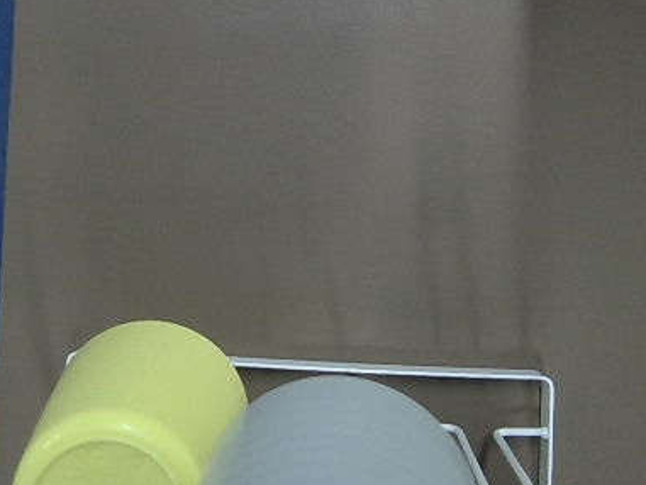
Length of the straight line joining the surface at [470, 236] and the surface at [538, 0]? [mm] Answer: about 116 mm
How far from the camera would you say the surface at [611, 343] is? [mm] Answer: about 384 mm
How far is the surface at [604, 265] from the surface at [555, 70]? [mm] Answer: about 95 mm
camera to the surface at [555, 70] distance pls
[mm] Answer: about 379 mm
